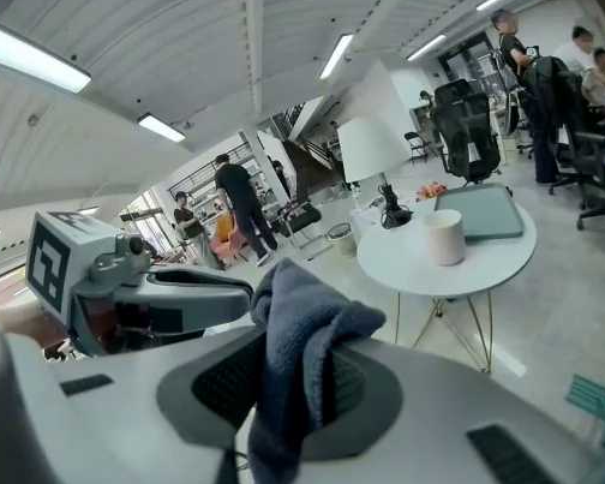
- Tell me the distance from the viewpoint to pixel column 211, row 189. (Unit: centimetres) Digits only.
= 381.7
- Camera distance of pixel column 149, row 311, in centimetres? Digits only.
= 9.0
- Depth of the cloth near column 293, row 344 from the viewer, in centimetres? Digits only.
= 7.8
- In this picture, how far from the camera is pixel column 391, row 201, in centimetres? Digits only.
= 56.8
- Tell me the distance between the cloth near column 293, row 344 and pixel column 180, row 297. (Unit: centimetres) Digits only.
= 7.9
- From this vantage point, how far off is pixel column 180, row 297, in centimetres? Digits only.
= 10.0
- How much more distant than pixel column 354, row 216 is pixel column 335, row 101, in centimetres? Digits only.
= 320.1
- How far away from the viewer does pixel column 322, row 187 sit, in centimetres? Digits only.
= 466.4
